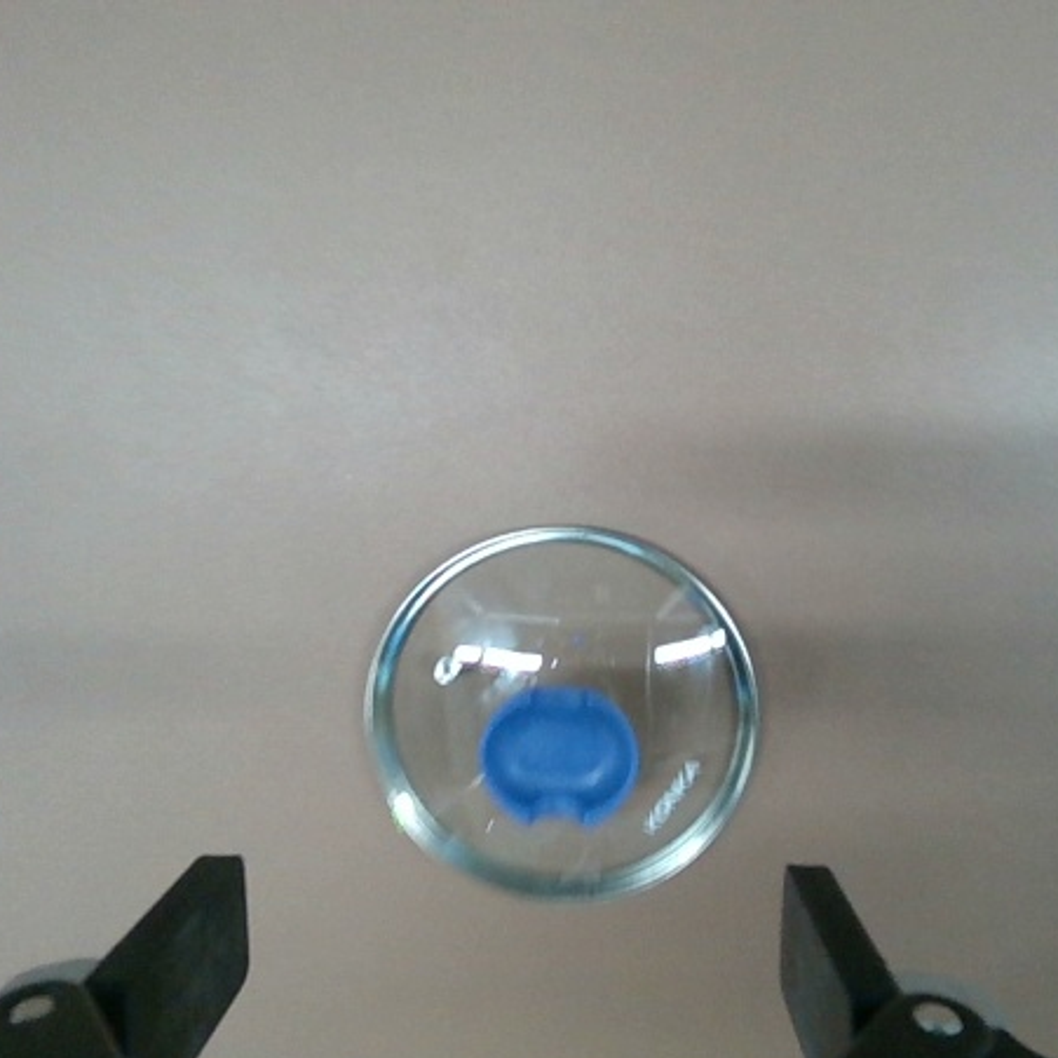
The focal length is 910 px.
Measured across, the lid @ (561, 697) comes to 17.3 cm.
The camera is separated from the lid @ (561, 697) by 35.6 cm.
